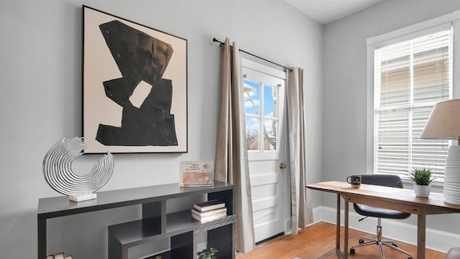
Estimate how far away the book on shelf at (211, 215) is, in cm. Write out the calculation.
Edge pixels: (191, 216), (226, 215)
Physical span: about 27.1 cm
Span in pixels = sqrt((226 - 191)^2 + (216 - 215)^2) = 35 px
Focal length: about 240 px
Distance = focal length * physical span / span in pixels = 240 * 27.1 / 35 = 185.8 cm
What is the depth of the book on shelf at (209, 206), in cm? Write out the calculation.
Edge pixels: (193, 208), (224, 203)
Physical span: about 25.0 cm
Span in pixels = sqrt((224 - 193)^2 + (208 - 203)^2) = 31 px
Distance = focal length * physical span / span in pixels = 240 * 25.0 / 31 = 193.5 cm
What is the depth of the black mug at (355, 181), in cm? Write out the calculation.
Edge pixels: (346, 181), (361, 181)
Physical span: about 14.6 cm
Span in pixels = 361 - 346 = 15 px
Distance = focal length * physical span / span in pixels = 240 * 14.6 / 15 = 233.6 cm
